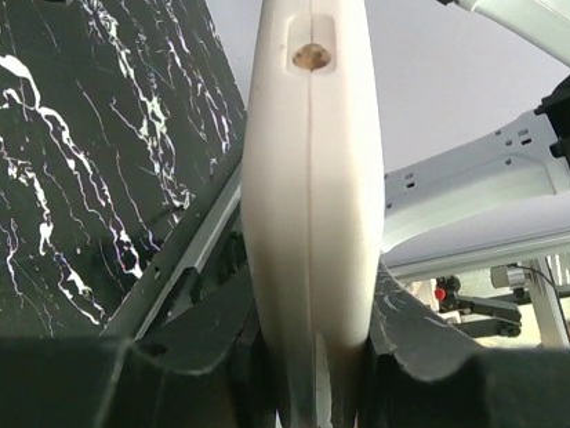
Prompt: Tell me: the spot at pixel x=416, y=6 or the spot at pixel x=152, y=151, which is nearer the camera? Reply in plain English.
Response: The spot at pixel x=152, y=151 is nearer the lens.

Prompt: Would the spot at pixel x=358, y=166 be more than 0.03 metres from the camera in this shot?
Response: Yes

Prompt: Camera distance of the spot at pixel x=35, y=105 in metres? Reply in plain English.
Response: Roughly 0.352 metres from the viewpoint.

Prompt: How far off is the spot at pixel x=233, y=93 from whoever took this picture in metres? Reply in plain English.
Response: Looks like 0.712 metres.

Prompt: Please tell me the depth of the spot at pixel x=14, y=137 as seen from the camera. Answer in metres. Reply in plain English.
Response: 0.330 metres.

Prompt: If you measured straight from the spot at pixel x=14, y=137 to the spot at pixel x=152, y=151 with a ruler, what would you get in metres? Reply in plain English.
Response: Just about 0.158 metres.

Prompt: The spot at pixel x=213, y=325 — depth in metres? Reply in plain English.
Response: Somewhere near 0.088 metres.

